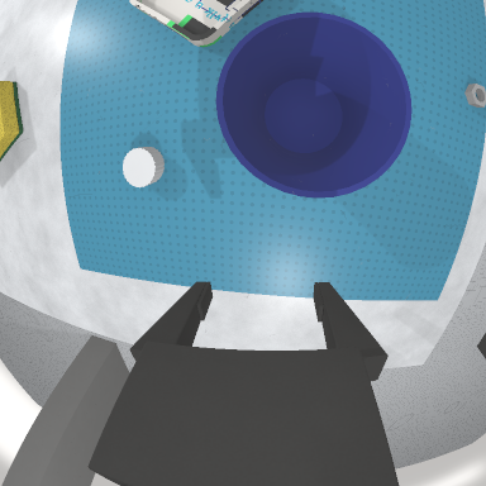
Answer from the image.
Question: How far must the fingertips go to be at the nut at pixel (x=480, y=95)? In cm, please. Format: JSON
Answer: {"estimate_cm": 24.6}

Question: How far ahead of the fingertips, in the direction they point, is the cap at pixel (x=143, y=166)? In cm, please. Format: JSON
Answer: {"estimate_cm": 5.0}

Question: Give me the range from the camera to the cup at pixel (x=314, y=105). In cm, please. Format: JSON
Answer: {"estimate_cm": 15.5}

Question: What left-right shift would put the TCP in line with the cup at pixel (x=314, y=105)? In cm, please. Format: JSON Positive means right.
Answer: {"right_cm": 3.5}

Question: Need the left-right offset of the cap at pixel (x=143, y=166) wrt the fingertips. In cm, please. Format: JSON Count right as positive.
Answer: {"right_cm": -9.2}

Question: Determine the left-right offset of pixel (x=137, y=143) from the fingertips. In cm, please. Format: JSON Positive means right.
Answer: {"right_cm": -10.6}

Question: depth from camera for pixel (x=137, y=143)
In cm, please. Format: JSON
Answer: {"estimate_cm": 16.9}

